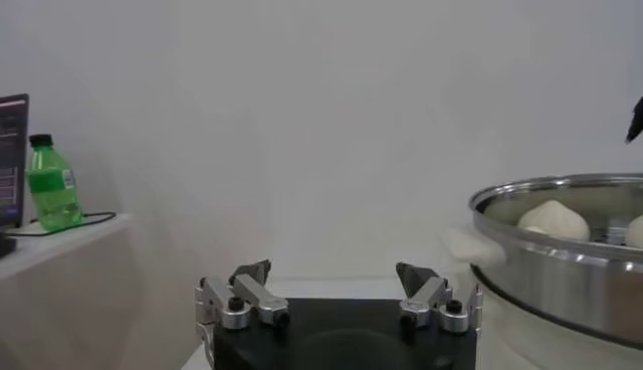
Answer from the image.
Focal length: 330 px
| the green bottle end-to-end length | 167 millimetres. |
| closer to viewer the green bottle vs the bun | The bun. |
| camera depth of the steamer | 253 millimetres. |
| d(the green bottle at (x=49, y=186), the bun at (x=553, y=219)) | 774 millimetres. |
